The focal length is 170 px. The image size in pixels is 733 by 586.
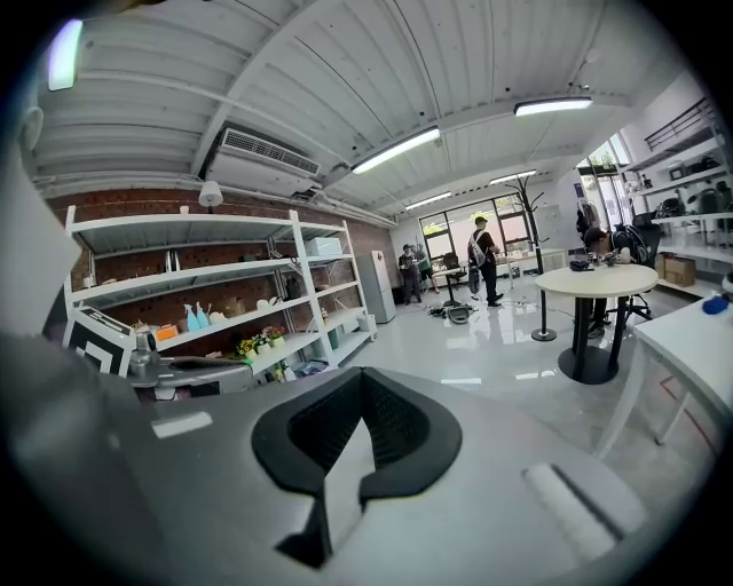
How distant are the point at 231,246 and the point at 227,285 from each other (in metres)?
0.46

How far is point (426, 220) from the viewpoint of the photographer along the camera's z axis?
5.18 meters

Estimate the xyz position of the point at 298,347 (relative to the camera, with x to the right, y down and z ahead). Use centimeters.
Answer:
(-64.0, 55.5, 155.5)

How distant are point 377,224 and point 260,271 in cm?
409.9

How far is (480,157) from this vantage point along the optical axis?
8.315 ft

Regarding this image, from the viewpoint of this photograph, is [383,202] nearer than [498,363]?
No

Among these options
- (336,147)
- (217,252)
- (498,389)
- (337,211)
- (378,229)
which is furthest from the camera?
(378,229)

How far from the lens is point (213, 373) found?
127 millimetres

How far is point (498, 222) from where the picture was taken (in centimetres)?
421.8

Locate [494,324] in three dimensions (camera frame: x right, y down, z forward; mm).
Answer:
(1783, 484, 2050)

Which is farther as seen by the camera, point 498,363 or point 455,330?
point 455,330

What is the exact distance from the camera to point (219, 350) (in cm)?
138.5

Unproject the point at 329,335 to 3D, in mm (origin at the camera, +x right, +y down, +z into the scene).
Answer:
(-475, 615, 2225)

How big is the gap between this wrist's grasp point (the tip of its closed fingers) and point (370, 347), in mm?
2535

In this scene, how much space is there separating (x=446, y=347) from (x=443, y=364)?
36.4 centimetres

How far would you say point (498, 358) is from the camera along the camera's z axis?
1.36m

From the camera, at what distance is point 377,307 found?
3449 millimetres

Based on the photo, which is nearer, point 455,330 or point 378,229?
point 455,330

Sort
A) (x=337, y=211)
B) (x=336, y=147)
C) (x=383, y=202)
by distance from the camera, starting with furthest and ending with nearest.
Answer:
(x=383, y=202), (x=337, y=211), (x=336, y=147)

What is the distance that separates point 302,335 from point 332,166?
2.50 meters

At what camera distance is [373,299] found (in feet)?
11.32

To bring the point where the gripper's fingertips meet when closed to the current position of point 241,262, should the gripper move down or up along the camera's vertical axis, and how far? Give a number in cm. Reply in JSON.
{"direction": "up", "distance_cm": 26.8}

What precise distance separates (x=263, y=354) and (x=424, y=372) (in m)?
1.56

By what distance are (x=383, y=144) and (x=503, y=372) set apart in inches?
119.36

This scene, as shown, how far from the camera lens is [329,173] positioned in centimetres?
249.2

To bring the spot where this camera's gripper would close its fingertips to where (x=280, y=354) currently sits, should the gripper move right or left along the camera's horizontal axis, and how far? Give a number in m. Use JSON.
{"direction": "left", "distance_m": 0.756}

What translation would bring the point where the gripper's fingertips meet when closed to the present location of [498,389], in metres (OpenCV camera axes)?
(1.023, 0.711, 0.910)
